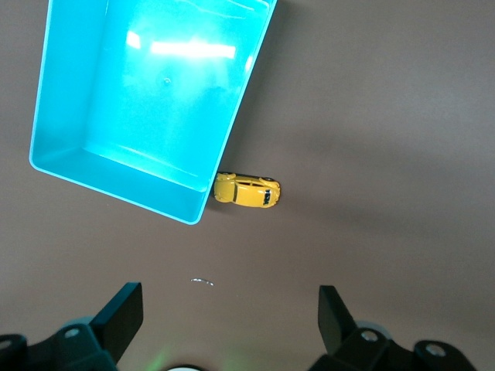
[request] Is the small metallic scrap seen at (x=193, y=280) left or right of the gripper, and by how much? Answer in centimetres. Just the number. Use signs: + is right.
[reply] -9.6
[request] How far does the yellow beetle car sit to either side of the jaws? Answer in centimetres. Just the number. Count right as positive.
[reply] 1.0
[request] Forward gap along the approach axis between gripper tips and the teal bin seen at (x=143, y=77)? Answer in centimetres. Just the number.
[reply] 30.6
[request] Which way should you move, and how far in each direction, so you point directly at the teal bin? Answer in centimetres. Just the number. Count right and up as positive.
[reply] [-15.2, 20.5]
[request] How far does the TCP still need to travel forward to reach the level of the small metallic scrap seen at (x=193, y=280)? Answer in centimetres. Just the number.
[reply] 38.7
